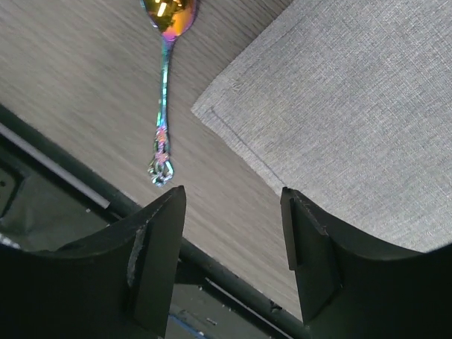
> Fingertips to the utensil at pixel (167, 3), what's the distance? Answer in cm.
11.2 centimetres
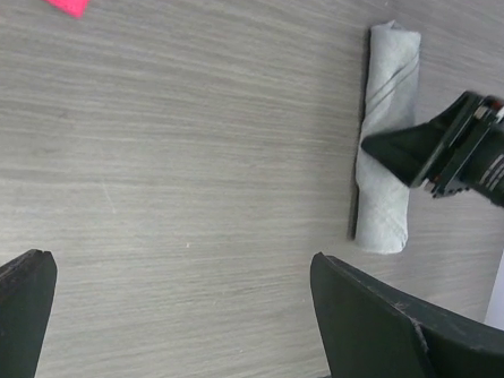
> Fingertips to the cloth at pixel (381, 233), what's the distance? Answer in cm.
39.6 centimetres
